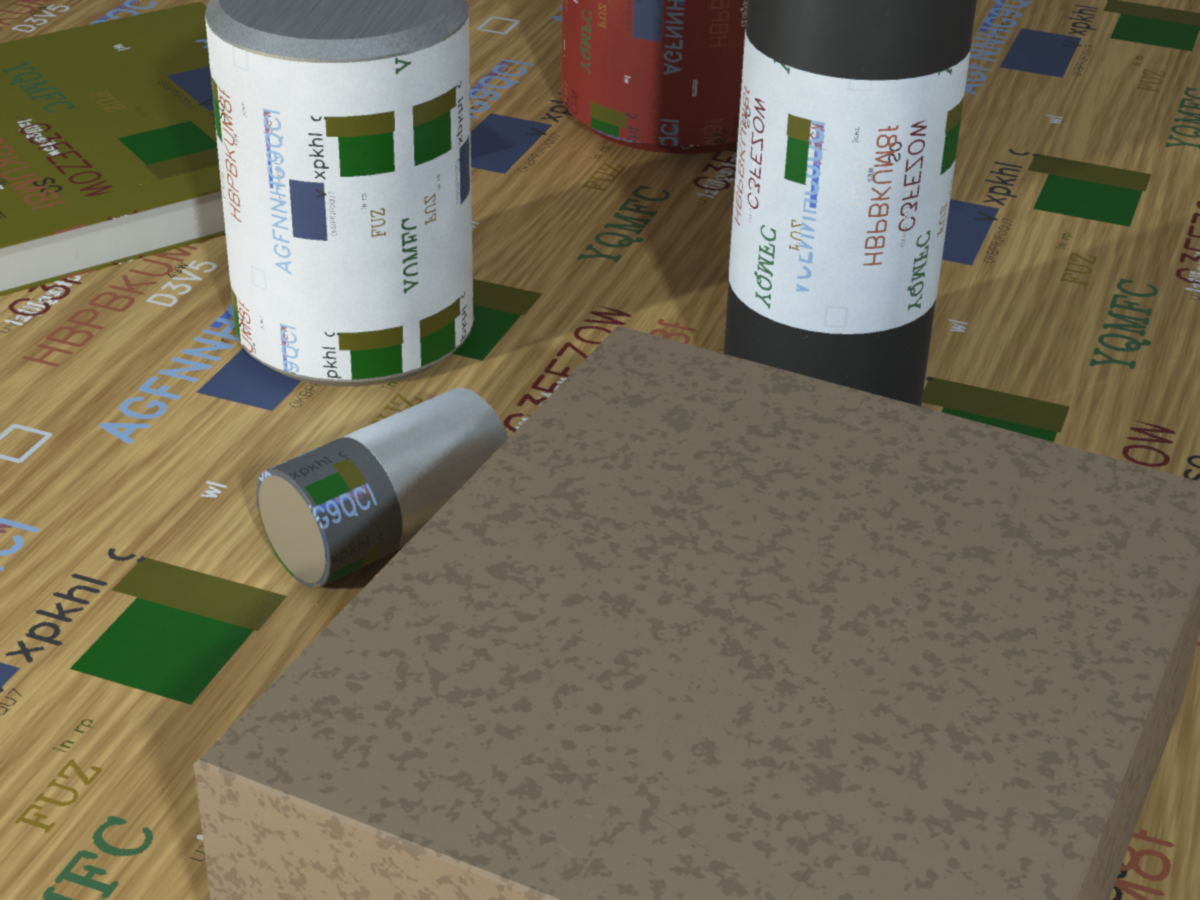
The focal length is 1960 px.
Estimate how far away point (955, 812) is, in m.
0.355
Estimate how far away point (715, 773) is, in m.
0.362
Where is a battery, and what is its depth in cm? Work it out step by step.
Location: (374, 485)
Opposite edges: (268, 540), (504, 428)
Apparent span = √((504 - 268)² + (540 - 428)²) = 261 px
Physical span ≈ 6.8 cm
Depth = focal length · physical span / apparent span = 1960 · 6.8 / 261 = 51.1 cm
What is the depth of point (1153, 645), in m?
0.396
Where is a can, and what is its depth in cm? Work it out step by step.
Location: (345, 182)
Opposite edges: (222, 193), (470, 190)
Apparent span = √((470 - 222)² + (193 - 190)²) = 248 px
Physical span ≈ 7.2 cm
Depth = focal length · physical span / apparent span = 1960 · 7.2 / 248 = 56.9 cm
